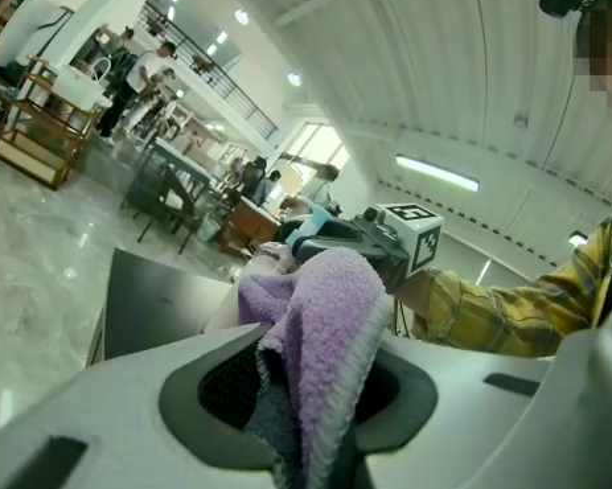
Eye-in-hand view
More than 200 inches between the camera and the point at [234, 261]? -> Nope.
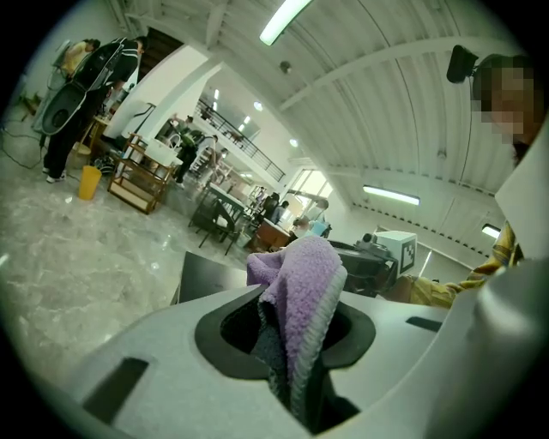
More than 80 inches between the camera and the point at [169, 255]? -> Nope.
